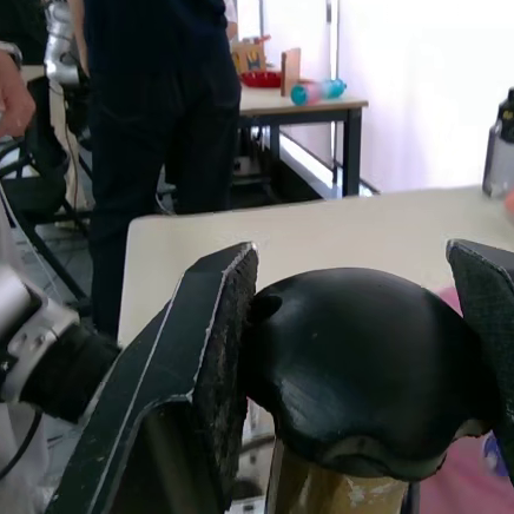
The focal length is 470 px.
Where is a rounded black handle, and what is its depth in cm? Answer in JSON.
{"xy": [362, 368], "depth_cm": 6.9}
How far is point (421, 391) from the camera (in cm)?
6.8
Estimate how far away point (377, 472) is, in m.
0.064
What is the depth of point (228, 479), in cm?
6.8
